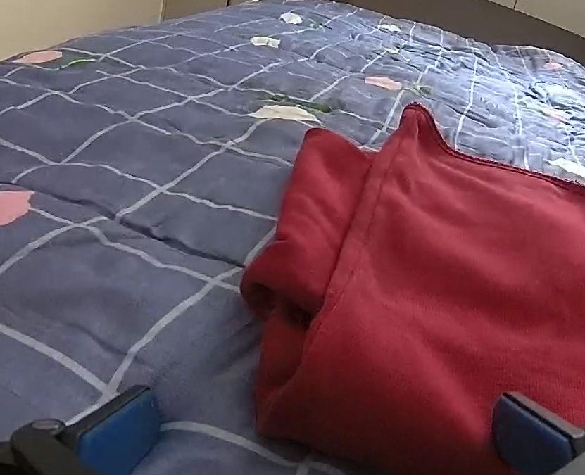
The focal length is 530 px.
Input: i need the depth for the spot at 216,452
Tell me briefly.
Output: 133 mm or so.
Input: What is the depth value of the spot at 228,251? Tell me briefly.
Output: Looks like 222 mm.
Input: camera to the spot at 202,129 distance pls
Tell me briefly.
Output: Maybe 331 mm.
Input: The spot at 343,211 and the spot at 464,184: how much farther off is the second one? Tell me briefly.
Output: Close to 52 mm.
